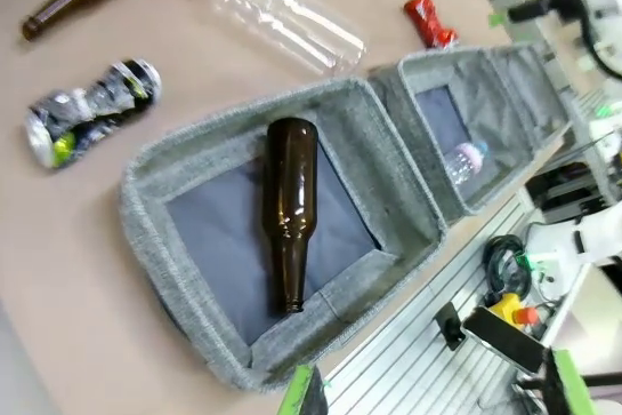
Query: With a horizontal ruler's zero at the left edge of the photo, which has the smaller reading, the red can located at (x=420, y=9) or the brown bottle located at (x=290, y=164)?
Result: the brown bottle
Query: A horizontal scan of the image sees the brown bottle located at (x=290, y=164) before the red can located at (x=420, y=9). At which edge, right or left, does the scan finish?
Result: right
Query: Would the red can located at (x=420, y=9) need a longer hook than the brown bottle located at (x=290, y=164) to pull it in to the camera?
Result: yes
